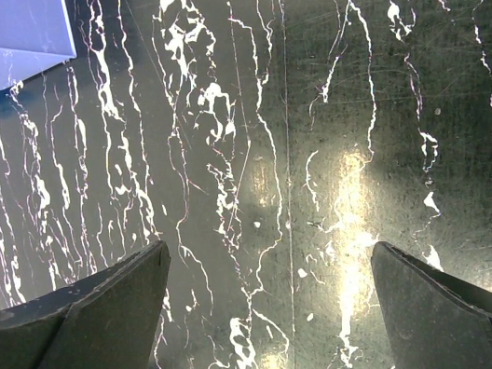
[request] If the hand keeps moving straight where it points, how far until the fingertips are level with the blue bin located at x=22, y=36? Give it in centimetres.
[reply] 22.7 centimetres.
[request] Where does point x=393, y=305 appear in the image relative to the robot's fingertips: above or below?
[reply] Below.
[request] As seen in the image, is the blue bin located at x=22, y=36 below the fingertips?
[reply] No.
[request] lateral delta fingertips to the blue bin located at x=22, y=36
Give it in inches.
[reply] 8.4 inches left.
